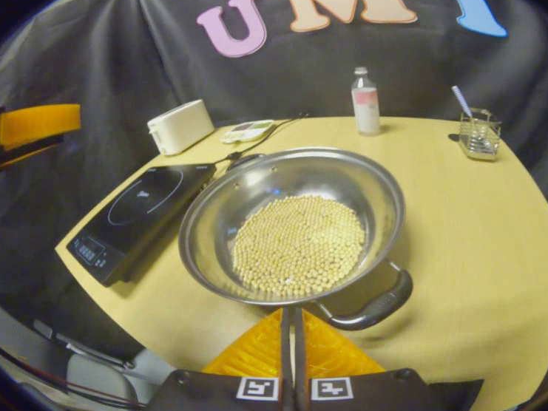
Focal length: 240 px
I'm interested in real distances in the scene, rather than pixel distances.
distance from the point at (463, 113) to the point at (407, 104) is roughly 25 cm
distance from the point at (251, 41) to the point at (488, 245) is roughly 85 cm
distance from the point at (358, 112) to the point at (359, 217) is roughly 35 cm
